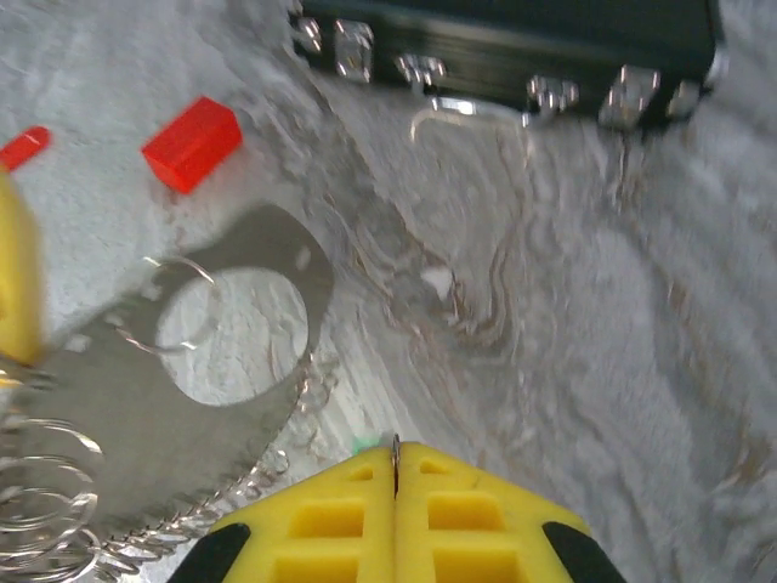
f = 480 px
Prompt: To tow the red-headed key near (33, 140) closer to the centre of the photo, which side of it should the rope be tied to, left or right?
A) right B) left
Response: A

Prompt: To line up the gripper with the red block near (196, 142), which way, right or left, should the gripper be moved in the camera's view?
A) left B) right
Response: A

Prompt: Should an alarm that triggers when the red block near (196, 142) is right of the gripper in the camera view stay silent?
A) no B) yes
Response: B

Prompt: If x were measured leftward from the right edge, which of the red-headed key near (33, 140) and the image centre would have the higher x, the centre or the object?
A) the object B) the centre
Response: A

